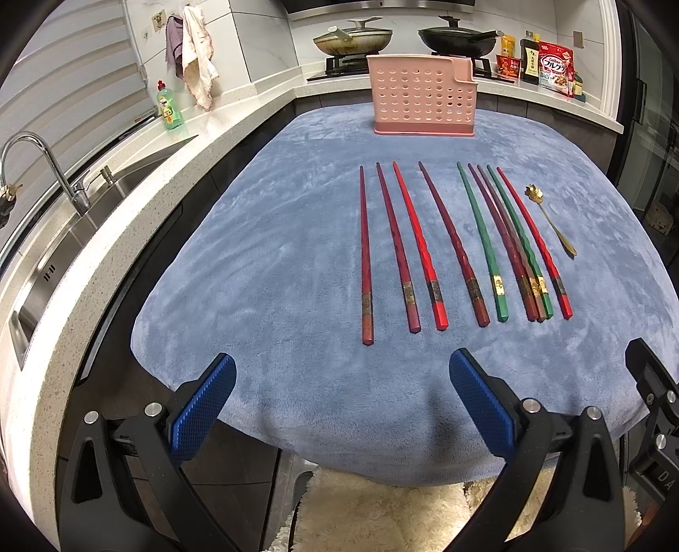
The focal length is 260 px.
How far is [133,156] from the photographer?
2.027 feet

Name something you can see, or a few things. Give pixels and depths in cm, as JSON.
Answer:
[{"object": "small gold spoon", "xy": [551, 221], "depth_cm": 22.3}, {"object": "pink perforated utensil holder", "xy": [422, 96], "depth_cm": 33.8}, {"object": "green soap bottle", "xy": [169, 106], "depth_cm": 68.2}, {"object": "blue cloth", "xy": [296, 263], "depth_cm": 23.1}]

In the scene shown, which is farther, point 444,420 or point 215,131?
point 215,131

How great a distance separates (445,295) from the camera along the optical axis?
0.19 meters

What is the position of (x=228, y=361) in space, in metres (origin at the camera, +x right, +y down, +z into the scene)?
(-0.050, 0.038, 0.104)

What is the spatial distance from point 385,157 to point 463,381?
325 millimetres

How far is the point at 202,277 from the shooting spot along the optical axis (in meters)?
0.24

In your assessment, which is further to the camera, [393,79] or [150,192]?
[393,79]

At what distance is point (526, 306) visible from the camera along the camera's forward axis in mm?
166

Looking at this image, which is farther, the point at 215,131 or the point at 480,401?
the point at 215,131

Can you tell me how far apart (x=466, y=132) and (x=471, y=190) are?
209 millimetres

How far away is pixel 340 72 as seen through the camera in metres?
0.75

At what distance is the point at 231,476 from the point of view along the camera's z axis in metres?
0.44

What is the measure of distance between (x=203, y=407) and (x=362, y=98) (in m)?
0.88

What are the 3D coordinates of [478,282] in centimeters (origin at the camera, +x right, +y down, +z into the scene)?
(11.2, 0.5, 19.1)

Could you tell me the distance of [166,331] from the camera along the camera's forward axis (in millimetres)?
205

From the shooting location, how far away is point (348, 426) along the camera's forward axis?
141 mm

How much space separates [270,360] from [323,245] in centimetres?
11.5
